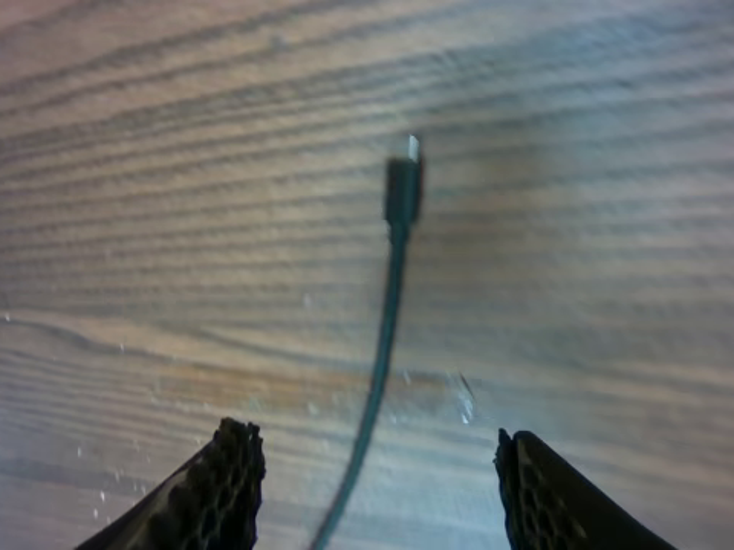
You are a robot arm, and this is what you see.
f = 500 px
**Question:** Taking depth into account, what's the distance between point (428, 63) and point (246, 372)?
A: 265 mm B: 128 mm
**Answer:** B

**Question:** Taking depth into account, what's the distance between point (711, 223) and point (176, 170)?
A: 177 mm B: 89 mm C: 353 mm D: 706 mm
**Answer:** A

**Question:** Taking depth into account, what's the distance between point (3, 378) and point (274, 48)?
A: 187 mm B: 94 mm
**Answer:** A

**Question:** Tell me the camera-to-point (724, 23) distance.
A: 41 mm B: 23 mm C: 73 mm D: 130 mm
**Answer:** D

